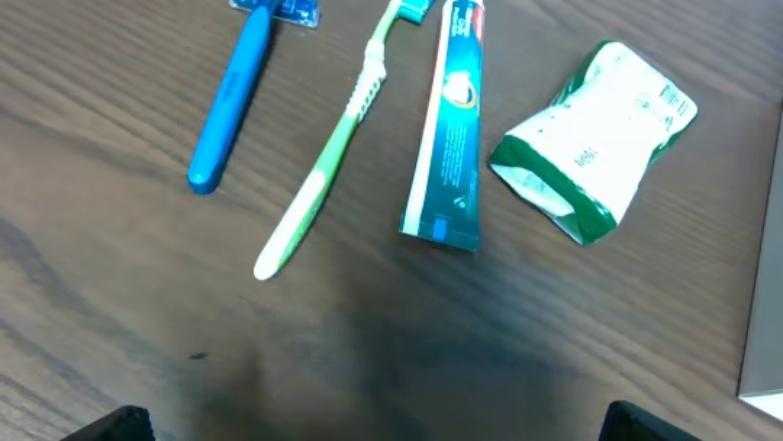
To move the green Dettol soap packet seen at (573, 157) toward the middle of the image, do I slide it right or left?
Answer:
left
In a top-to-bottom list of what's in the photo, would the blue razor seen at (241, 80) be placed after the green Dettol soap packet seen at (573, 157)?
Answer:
no
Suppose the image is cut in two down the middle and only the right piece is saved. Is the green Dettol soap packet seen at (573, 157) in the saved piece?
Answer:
yes
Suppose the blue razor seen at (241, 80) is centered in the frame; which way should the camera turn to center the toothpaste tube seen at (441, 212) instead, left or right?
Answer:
right
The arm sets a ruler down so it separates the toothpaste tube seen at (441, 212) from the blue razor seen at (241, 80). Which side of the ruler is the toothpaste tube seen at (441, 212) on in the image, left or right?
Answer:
right
